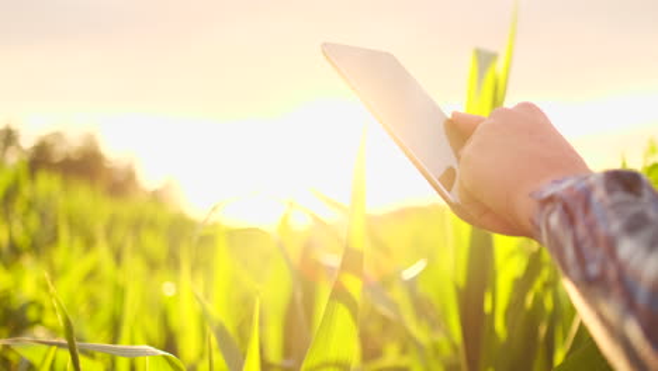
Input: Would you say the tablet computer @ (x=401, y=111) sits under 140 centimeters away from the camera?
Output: yes
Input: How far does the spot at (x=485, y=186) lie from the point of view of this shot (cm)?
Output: Approximately 71.8 centimeters.
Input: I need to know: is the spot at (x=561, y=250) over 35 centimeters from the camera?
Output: yes
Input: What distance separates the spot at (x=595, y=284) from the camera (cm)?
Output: Around 57.8 centimeters.
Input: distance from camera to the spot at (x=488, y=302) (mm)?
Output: The depth is 939 millimeters.
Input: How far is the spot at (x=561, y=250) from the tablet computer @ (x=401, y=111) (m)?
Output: That's roughly 0.245 meters.
